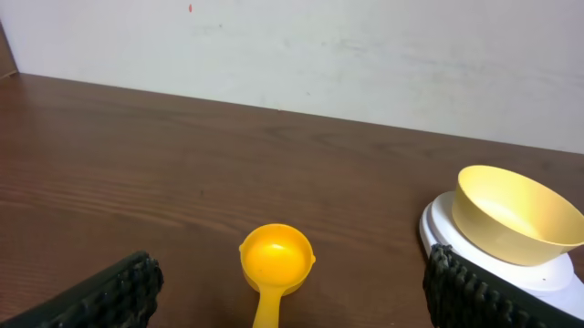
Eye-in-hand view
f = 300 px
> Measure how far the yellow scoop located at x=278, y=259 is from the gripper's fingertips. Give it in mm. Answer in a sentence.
The distance from the fingertips to the yellow scoop located at x=278, y=259 is 196mm.
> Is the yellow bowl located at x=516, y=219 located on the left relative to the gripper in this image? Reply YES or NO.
NO
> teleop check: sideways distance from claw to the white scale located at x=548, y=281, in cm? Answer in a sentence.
The TCP must translate sideways to align with the white scale located at x=548, y=281, by 24.2cm right.
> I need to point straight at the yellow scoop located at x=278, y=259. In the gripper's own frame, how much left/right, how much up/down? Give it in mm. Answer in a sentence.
The alignment correction needed for the yellow scoop located at x=278, y=259 in the gripper's frame is 14mm left and 133mm down.
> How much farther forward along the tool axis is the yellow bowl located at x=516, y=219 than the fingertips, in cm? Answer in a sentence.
Along the gripper's pointing direction, the yellow bowl located at x=516, y=219 lies ahead of the fingertips by 20.6cm.
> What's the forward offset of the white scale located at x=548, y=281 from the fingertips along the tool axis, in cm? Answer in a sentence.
The approach depth from the fingertips to the white scale located at x=548, y=281 is about 13.1cm.
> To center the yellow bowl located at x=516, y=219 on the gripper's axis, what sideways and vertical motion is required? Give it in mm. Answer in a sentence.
To line the gripper up with the yellow bowl located at x=516, y=219 in its own frame, it should move 256mm right and 133mm down.
